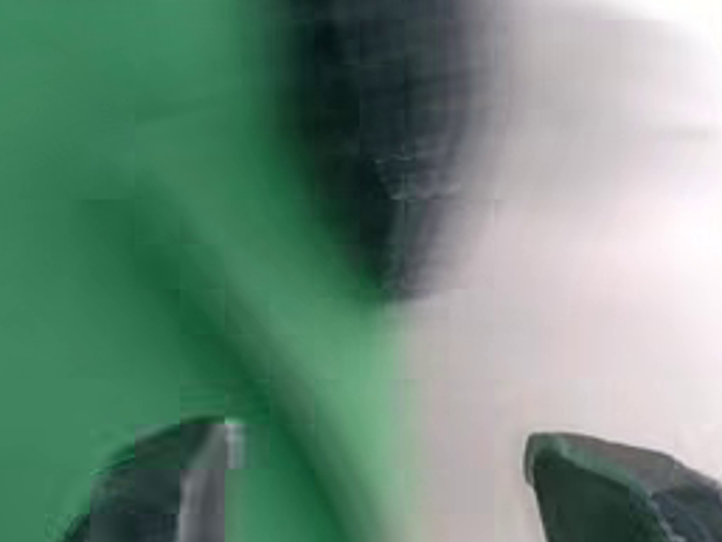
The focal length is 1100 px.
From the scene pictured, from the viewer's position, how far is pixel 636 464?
8.8 cm

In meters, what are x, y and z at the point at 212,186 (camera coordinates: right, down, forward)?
(-0.020, -0.011, 0.146)

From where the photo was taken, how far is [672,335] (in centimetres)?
19.1

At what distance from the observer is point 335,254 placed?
150 mm

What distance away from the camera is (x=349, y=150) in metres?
0.142

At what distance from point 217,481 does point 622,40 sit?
0.556 feet

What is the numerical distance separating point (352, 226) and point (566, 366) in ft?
0.147

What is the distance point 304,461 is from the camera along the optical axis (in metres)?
0.135

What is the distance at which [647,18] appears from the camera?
24.3cm

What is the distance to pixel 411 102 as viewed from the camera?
14.0 cm

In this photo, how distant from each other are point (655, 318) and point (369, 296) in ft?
0.206

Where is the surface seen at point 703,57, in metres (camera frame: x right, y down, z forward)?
(0.076, -0.047, 0.250)

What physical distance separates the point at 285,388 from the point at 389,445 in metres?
0.016

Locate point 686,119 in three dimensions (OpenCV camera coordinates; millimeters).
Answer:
(67, -31, 231)

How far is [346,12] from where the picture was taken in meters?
0.138

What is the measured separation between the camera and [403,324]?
0.505ft
